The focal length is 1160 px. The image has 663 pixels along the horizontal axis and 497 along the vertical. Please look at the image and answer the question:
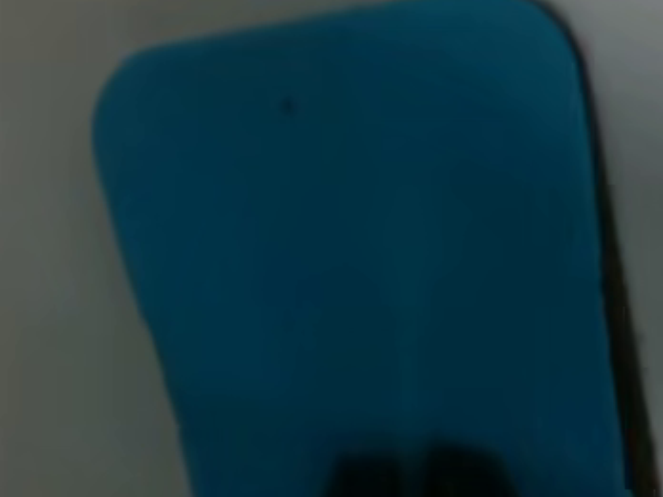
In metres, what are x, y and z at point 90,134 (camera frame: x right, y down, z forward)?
(-0.024, -0.012, 0.119)

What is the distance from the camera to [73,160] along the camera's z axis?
0.121 meters

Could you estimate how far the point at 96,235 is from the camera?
123 millimetres

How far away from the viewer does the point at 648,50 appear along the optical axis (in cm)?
10.7

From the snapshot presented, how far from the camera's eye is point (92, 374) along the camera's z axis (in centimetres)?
12.6

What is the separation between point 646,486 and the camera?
11.5 cm

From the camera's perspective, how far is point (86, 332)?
0.411 ft

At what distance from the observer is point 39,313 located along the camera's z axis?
0.126 m

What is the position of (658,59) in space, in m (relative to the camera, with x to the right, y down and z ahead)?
(0.030, -0.017, 0.107)

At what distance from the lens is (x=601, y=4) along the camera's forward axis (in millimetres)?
107

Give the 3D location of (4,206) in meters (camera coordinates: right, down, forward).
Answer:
(-0.034, -0.004, 0.124)

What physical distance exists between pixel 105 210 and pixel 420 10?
39 millimetres

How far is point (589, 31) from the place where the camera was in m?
0.108

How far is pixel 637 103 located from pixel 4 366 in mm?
72

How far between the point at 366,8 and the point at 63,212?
39mm

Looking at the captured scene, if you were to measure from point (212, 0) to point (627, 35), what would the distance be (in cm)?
4.0
